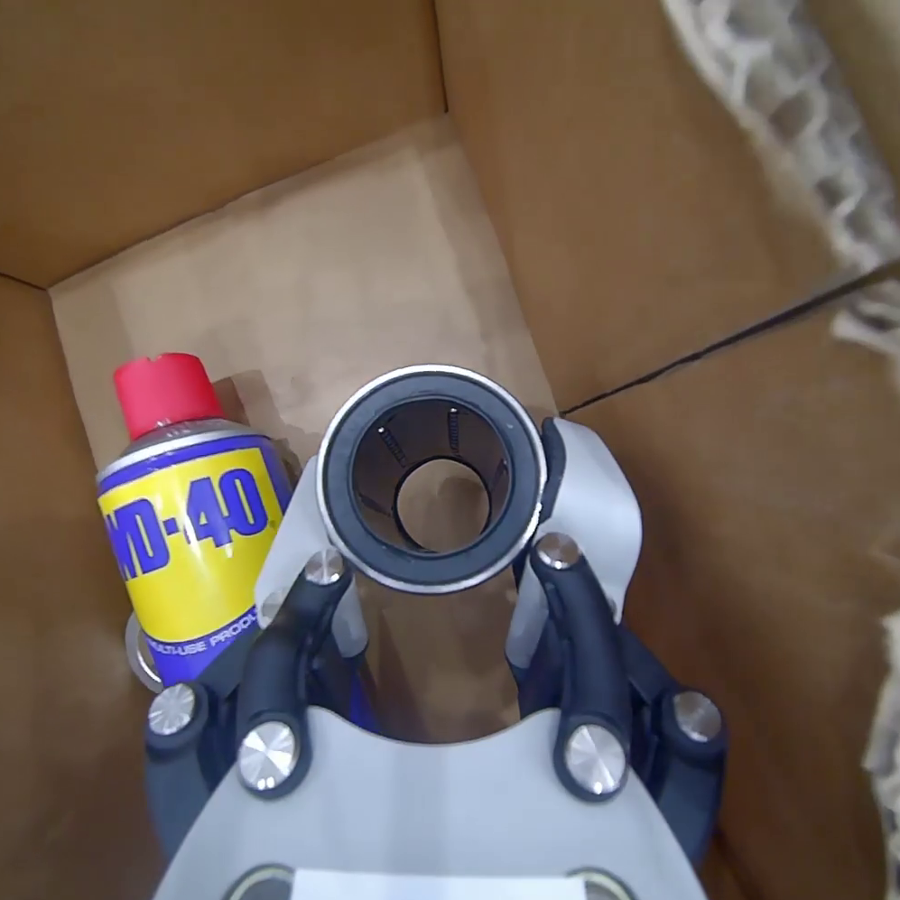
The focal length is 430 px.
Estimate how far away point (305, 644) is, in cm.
7.5
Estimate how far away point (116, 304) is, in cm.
19.8
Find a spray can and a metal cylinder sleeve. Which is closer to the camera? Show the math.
Spray can: at (194, 501), depth ≈ 13.7 cm
Metal cylinder sleeve: at (406, 418), depth ≈ 10.2 cm
Depths: 10.2 < 13.7
Closer: metal cylinder sleeve
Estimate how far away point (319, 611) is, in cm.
7.9
